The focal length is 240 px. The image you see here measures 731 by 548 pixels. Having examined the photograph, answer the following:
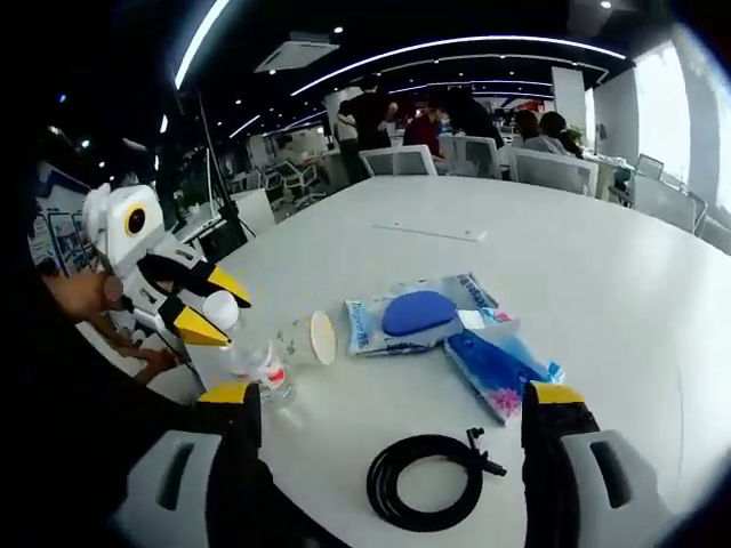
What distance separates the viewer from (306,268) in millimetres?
573

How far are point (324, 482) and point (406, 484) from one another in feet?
0.290

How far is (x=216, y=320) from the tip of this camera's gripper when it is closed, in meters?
0.153

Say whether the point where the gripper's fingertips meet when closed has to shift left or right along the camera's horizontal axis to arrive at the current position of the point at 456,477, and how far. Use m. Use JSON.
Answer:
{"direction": "right", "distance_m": 0.063}

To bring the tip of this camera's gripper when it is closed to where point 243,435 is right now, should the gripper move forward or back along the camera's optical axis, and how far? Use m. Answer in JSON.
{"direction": "back", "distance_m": 0.066}

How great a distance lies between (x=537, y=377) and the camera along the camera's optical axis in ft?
0.694

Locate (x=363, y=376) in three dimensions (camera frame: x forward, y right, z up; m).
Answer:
(0.307, -0.026, -0.131)

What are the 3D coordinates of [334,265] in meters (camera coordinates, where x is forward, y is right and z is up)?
(0.561, -0.116, 0.032)

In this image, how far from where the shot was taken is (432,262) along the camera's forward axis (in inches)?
19.89

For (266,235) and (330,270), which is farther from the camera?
(266,235)

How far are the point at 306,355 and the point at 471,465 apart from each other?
240 millimetres

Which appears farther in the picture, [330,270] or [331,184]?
[331,184]

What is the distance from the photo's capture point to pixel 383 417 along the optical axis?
9.99 inches

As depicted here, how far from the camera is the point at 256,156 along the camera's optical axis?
454.7 cm

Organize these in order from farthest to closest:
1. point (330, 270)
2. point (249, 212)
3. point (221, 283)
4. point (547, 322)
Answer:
point (249, 212)
point (330, 270)
point (547, 322)
point (221, 283)

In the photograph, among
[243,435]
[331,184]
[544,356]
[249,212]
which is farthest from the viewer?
[331,184]

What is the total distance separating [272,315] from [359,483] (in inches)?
13.85

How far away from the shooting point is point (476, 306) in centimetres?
34.8

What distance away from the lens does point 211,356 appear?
365 mm

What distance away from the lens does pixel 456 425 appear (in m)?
0.228

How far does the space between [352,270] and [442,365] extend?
304 millimetres

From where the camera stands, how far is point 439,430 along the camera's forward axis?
0.227 metres

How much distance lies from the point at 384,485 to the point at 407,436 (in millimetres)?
66

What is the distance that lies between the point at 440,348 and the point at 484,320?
9.0 centimetres

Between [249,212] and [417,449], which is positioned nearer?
[417,449]

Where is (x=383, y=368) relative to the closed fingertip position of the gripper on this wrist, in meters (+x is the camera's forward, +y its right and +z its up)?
(0.186, -0.012, -0.066)

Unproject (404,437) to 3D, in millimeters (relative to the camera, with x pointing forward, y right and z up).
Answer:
(228, 24, -177)
